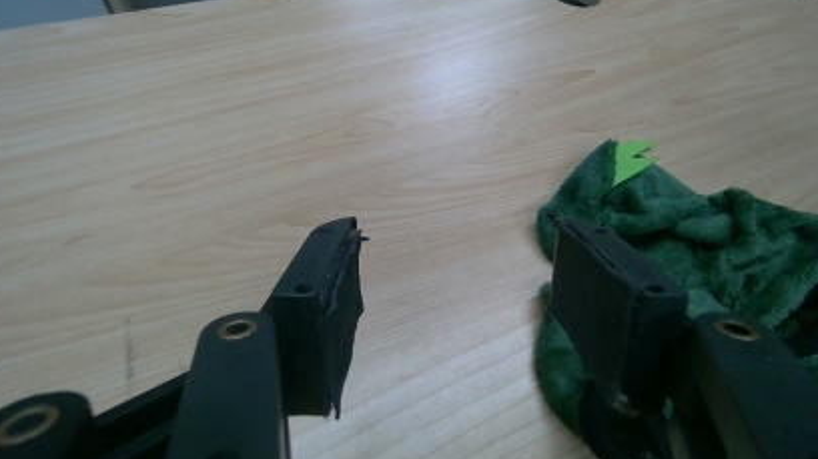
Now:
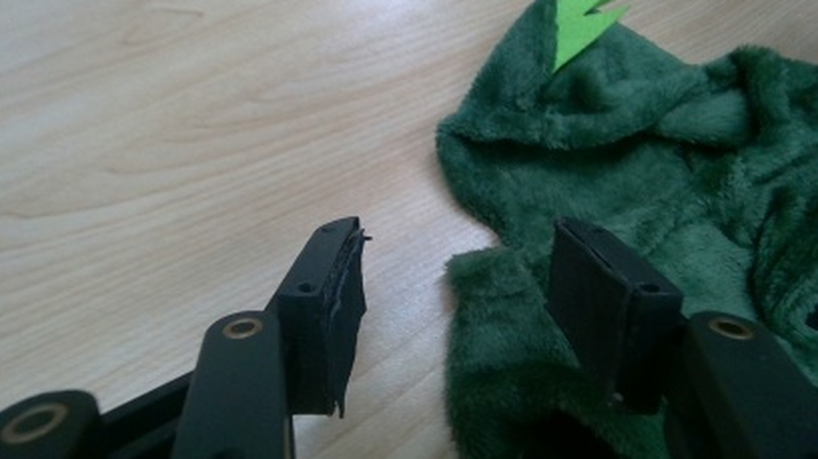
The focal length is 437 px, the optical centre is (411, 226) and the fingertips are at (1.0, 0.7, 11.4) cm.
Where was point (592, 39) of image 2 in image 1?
[637, 171]
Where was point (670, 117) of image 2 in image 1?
[684, 223]
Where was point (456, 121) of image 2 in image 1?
[550, 207]
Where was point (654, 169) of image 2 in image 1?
[672, 254]
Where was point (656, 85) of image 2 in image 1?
[674, 202]
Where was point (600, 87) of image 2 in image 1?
[640, 199]
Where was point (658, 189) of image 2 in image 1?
[674, 265]
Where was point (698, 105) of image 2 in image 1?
[702, 219]
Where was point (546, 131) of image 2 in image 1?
[605, 220]
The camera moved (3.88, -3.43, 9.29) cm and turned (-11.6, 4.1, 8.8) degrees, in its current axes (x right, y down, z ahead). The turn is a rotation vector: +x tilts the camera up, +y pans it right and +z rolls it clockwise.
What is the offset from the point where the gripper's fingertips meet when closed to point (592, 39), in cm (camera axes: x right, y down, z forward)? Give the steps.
Match in image 1: (637, 171)
Lens distortion: small
Without the rotation = (637, 171) rotated by (11.6, -4.1, -8.8) degrees = (592, 48)
Disparity in y = 48 - 39 = 9 px, too small to triangulate
Depth by eye ≈ 14.0 cm
Right of the camera = (x - centre x) · depth / focal length = (592 - 411) · 14.0 / 437 = 5.8 cm
Down from the camera = (y - centre y) · depth / focal length = (39 - 226) · 14.0 / 437 = -6.0 cm
From the fingertips = (right, down, depth) - fingertips = (5.8, -6.0, 14.0) - (1.0, 0.7, 11.4) = (4.8, -6.7, 2.6) cm
Between the fingers? no
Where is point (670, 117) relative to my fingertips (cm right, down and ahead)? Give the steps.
Match in image 1: (684, 223)
Lens distortion: small
Without the rotation = (684, 223) rotated by (11.6, -4.1, -8.8) degrees = (640, 96)
Disparity in x = 640 - 670 = -30 px
Pixels from centre = 640 - 411 = 229 px
Depth = (focal length · move right - pixels from centre · move ahead) / disparity = (437 · 3.88 - 229 · 9.29) / (-30) = (1695.56 - 2127.41) / (-30) = -431.85 / (-30) = 14.4 cm
Right of the camera = (x - centre x) · depth / focal length = (670 - 411) · 14.4 / 437 = 8.5 cm
Down from the camera = (y - centre y) · depth / focal length = (117 - 226) · 14.4 / 437 = -3.6 cm
From the fingertips = (right, down, depth) - fingertips = (8.5, -3.6, 14.4) - (1.0, 0.7, 11.4) = (7.5, -4.3, 3.0) cm
Between the fingers? no
